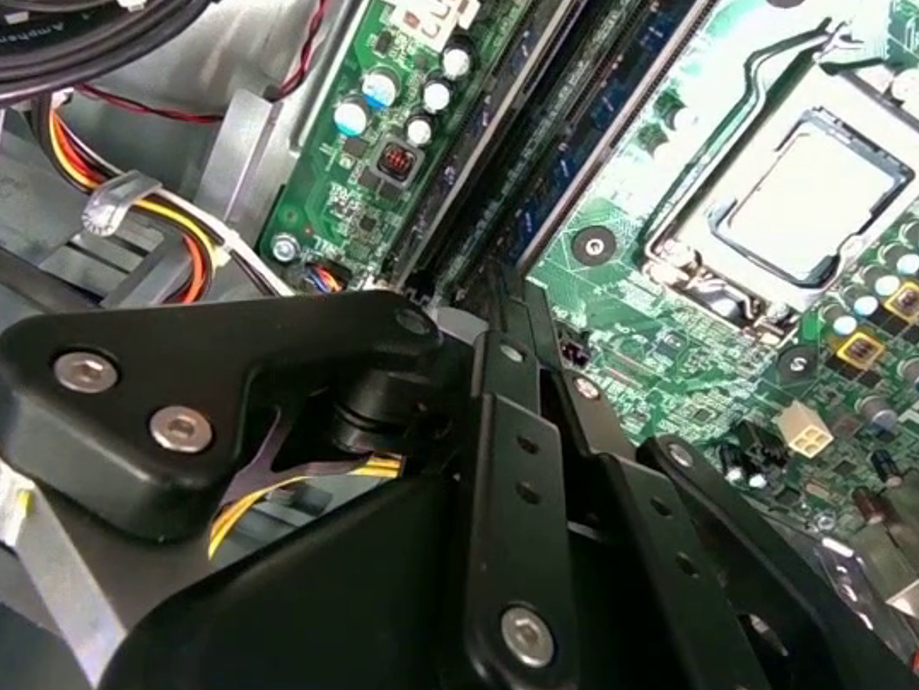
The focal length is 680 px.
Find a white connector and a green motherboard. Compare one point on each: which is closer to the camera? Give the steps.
White connector: pixel (807, 436), depth ≈ 20.5 cm
Green motherboard: pixel (906, 17), depth ≈ 15.2 cm
Depths: 15.2 < 20.5
Closer to the camera: green motherboard
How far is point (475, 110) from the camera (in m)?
0.158
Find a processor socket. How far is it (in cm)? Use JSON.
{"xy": [825, 163], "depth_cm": 16.6}
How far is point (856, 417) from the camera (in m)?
0.211
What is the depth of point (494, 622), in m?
0.064
